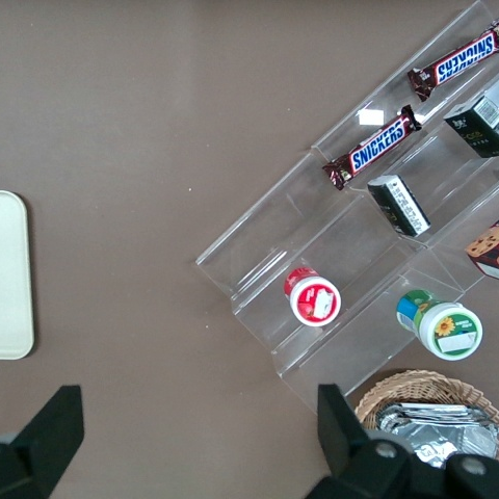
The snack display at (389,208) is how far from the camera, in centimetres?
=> 45.8 centimetres
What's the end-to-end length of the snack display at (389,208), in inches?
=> 3.0 inches
